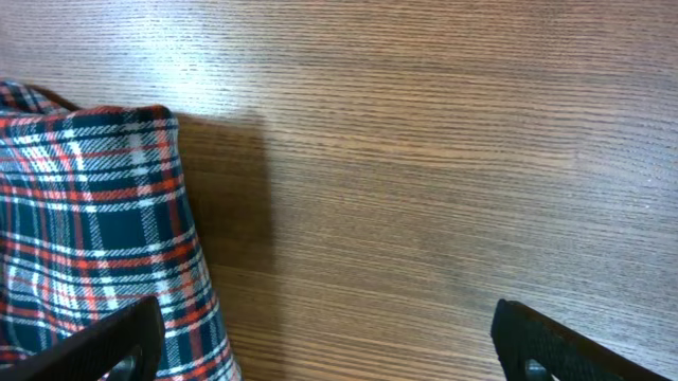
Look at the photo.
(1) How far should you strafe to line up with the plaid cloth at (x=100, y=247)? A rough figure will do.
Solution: Roughly 5 in left.
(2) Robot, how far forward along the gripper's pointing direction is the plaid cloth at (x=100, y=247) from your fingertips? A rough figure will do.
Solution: Approx. 3 in.
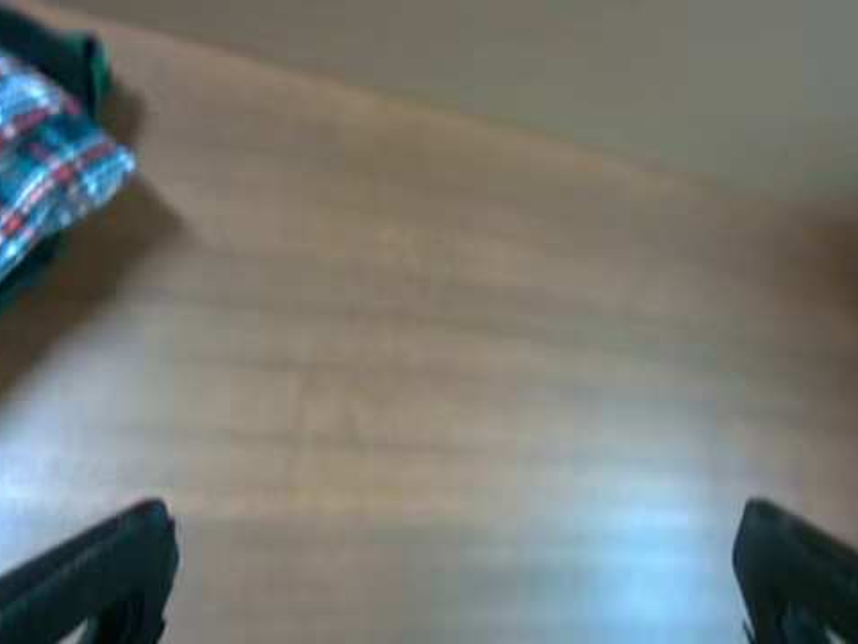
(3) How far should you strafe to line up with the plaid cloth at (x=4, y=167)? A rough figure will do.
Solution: Roughly 10 in left.
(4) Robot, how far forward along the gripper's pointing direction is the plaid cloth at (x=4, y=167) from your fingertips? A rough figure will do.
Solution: Approx. 10 in.
